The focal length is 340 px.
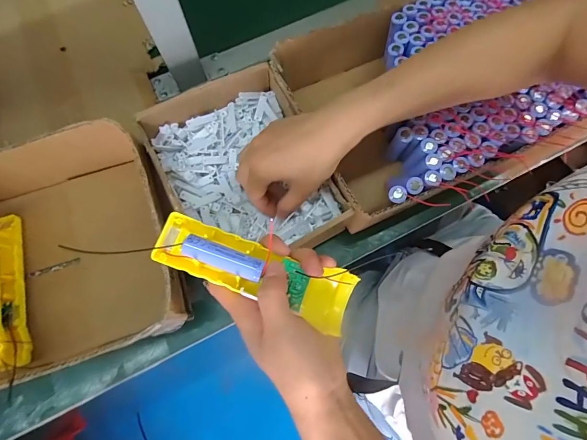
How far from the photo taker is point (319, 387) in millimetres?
242

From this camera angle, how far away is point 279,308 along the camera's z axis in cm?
23.7

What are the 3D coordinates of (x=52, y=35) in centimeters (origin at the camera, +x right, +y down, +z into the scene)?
(-33.7, -25.8, 47.7)

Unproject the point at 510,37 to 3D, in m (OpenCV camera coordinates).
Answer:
(0.185, -0.156, 0.291)

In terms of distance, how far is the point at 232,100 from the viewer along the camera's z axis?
1.360ft

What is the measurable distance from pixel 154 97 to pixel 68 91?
0.12 m

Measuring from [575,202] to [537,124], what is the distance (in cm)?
19.7

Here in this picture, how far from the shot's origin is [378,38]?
17.35 inches

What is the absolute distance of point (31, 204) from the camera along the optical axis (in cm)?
39.6

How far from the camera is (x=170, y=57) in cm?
40.1

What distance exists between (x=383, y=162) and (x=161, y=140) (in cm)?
26.8

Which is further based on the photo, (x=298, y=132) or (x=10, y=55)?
(x=10, y=55)

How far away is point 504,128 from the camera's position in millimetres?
371

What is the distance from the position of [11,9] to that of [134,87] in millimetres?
220

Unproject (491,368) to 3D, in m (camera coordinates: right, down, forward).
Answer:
(0.118, 0.089, 0.203)

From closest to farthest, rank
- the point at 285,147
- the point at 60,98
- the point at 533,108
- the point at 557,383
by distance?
the point at 557,383 → the point at 285,147 → the point at 533,108 → the point at 60,98

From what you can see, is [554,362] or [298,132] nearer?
[554,362]

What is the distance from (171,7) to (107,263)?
0.962ft

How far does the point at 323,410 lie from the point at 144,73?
460mm

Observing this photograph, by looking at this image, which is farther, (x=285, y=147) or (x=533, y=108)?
(x=533, y=108)

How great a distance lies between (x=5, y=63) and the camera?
1.499 feet

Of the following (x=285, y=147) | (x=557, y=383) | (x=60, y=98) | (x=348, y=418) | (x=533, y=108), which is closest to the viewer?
(x=557, y=383)

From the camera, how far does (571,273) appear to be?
204mm
